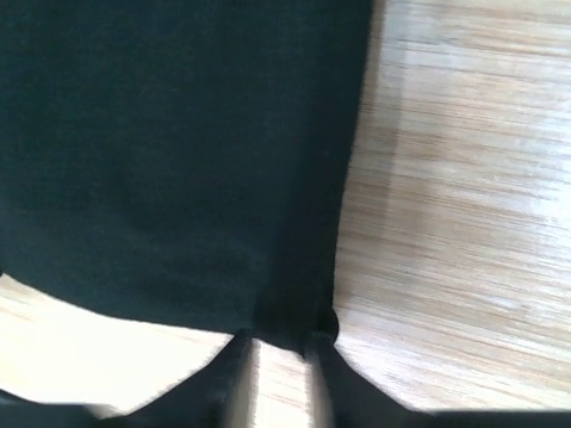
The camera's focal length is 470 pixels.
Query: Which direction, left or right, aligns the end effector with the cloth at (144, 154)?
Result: Left
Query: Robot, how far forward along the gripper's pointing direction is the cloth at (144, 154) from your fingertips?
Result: 54 mm
